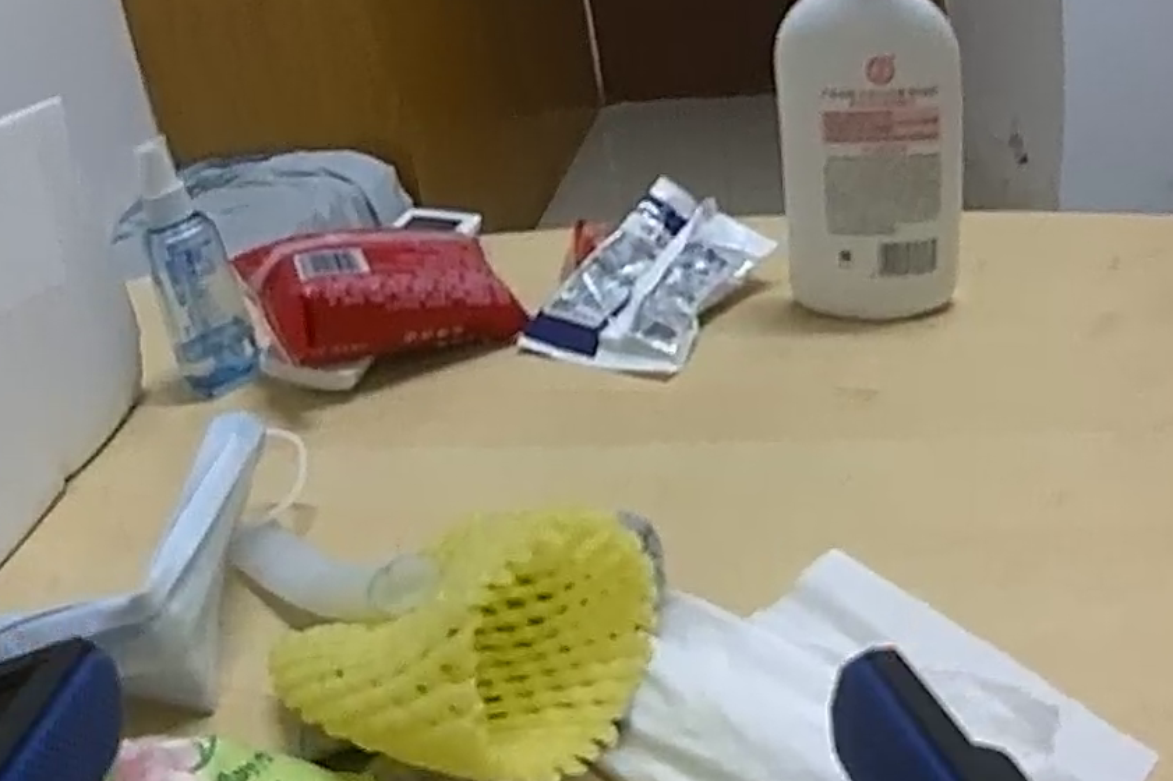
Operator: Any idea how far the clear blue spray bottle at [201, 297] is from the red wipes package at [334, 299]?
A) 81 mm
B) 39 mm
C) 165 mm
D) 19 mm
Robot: A
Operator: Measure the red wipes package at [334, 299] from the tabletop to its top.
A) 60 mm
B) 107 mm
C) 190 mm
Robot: A
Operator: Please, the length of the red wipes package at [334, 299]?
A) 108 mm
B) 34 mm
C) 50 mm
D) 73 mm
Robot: A
